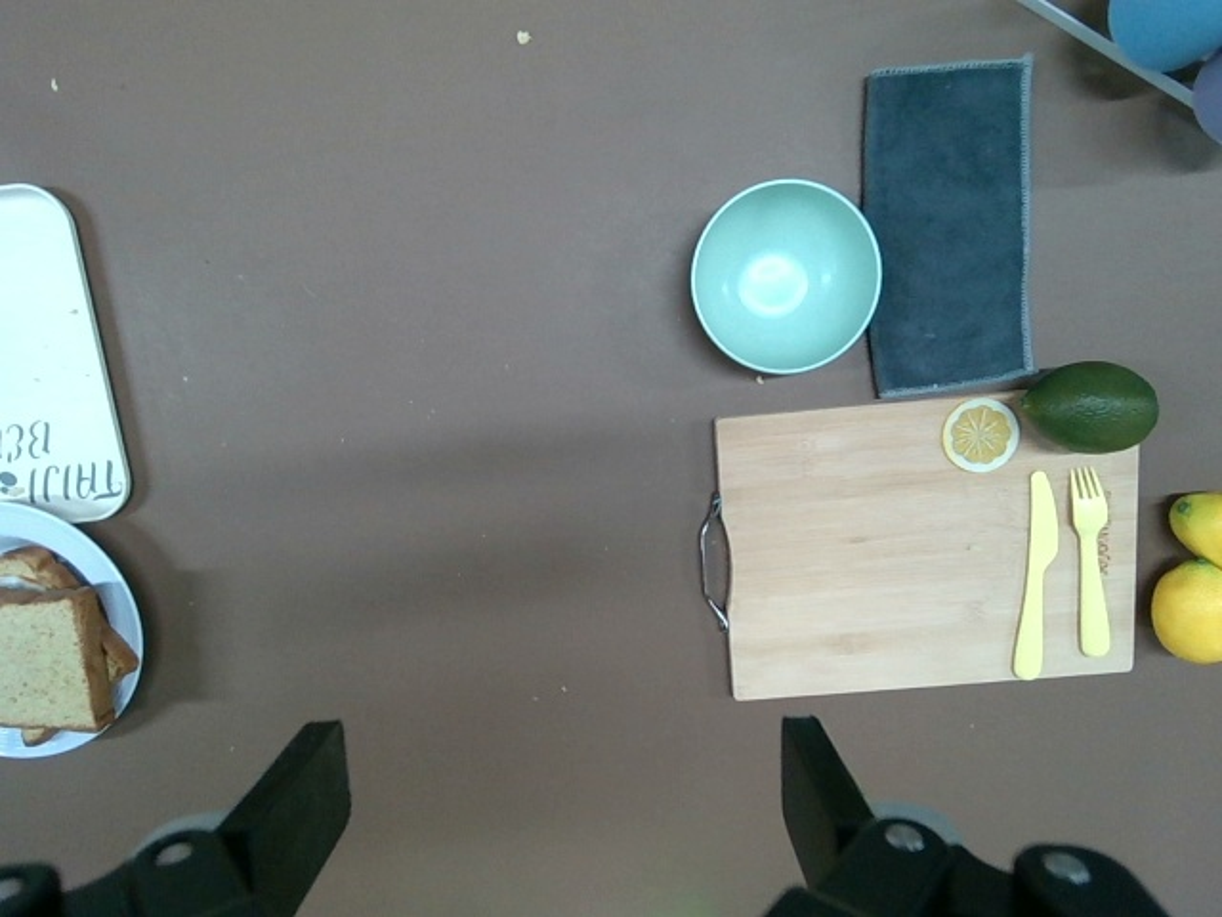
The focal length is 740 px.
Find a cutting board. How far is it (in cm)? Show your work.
Pixel: (881, 554)
Edges: (730, 557), (1136, 528)
Apparent size = √((1136 - 730)² + (557 - 528)²) = 407 px
Actual size ≈ 32.6 cm
Depth = focal length · actual size / apparent size = 740 · 32.6 / 407 = 59.3 cm
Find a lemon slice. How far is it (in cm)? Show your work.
Pixel: (982, 428)
Edges: (942, 435), (1018, 435)
Apparent size = 1018 - 942 = 76 px
Actual size ≈ 5.9 cm
Depth = focal length · actual size / apparent size = 740 · 5.9 / 76 = 57.4 cm
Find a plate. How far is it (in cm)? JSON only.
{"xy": [23, 524], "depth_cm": 57.8}
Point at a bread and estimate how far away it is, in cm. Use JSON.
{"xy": [52, 677], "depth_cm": 55.7}
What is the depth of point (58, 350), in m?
0.58
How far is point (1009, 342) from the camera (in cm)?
57.3
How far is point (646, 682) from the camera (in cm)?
62.2
